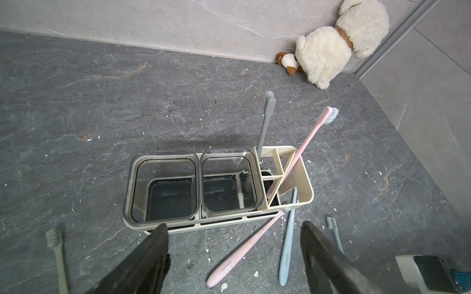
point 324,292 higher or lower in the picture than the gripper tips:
lower
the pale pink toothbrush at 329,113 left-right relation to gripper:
right
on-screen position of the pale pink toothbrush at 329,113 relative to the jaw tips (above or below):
above
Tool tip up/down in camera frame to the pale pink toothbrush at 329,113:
up
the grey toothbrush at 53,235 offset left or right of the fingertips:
0.245 m to the left
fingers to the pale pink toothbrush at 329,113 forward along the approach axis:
0.133 m
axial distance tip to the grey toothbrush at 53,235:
0.082 m
